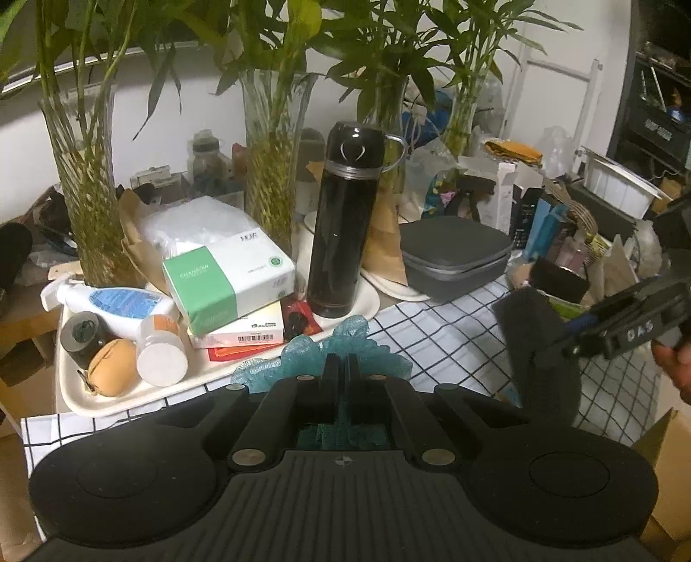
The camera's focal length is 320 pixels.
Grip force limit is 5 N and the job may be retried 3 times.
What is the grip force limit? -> 5 N
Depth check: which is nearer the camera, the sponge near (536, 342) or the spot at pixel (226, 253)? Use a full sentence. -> Of the sponge near (536, 342) and the spot at pixel (226, 253), nearest the camera position is the sponge near (536, 342).
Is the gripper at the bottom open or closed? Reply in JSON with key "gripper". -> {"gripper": "closed"}
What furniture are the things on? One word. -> Table
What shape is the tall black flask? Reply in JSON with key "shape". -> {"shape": "cylindrical"}
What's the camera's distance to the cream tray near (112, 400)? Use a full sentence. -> The cream tray near (112, 400) has a depth from the camera of 25.1 centimetres.
